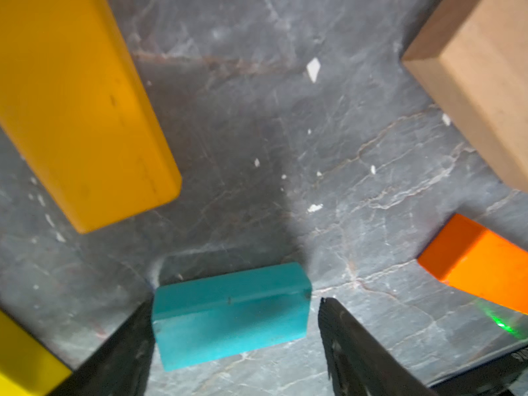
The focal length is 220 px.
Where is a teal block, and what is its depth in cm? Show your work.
Location: (220, 316)
Endpoints: (154, 331), (311, 292)
Span in pixels = sqrt((311 - 154)^2 + (331 - 292)^2) = 162 px
Physical span: about 5.9 cm
Depth = focal length * physical span / span in pixels = 220 * 5.9 / 162 = 8.0 cm
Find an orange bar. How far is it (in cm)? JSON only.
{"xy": [469, 257], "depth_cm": 9.7}
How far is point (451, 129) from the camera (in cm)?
8.6
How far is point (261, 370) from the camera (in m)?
0.128
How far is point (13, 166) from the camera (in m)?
0.063
